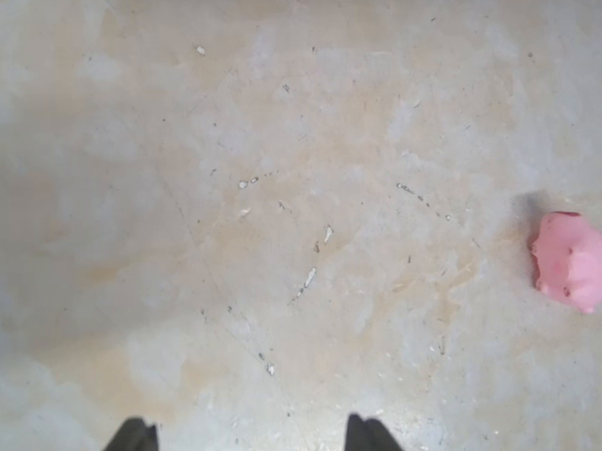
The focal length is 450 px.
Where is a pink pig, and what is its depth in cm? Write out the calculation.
Location: (569, 249)
Edges: (556, 300), (588, 223)
Apparent span = sqrt((588 - 556)^2 + (300 - 223)^2) = 83 px
Physical span ≈ 3.9 cm
Distance = focal length * physical span / apparent span = 450 * 3.9 / 83 = 21.1 cm
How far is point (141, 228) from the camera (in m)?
0.196
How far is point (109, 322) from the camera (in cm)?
18.7
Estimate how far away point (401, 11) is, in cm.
25.0
